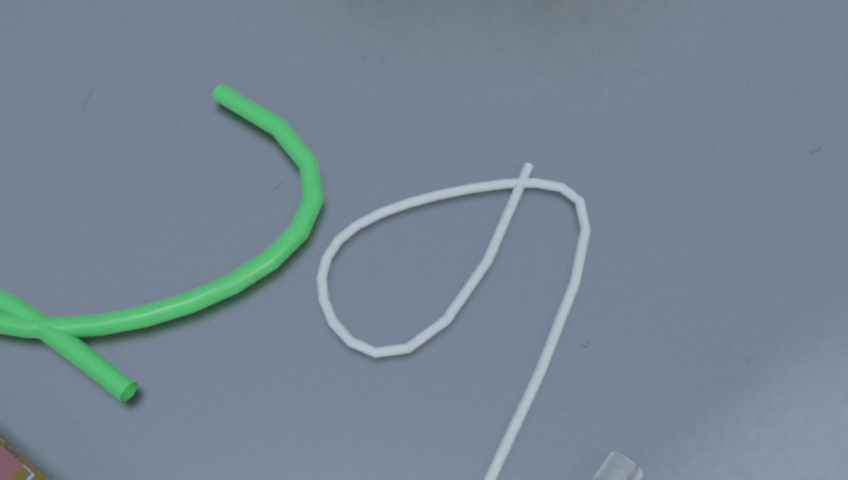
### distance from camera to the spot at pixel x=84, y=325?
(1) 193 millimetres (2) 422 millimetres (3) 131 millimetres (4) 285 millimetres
4

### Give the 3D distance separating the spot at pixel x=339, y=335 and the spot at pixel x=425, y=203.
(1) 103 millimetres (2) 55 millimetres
2

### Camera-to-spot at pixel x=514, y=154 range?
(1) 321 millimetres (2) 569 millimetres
1

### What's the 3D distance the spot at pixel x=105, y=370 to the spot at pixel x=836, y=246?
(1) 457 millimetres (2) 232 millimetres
2

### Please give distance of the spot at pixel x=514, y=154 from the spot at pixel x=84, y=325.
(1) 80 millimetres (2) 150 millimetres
2

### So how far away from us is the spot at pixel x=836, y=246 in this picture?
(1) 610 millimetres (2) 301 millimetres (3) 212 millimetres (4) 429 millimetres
2

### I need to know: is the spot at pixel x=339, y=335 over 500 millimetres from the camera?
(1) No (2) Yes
1

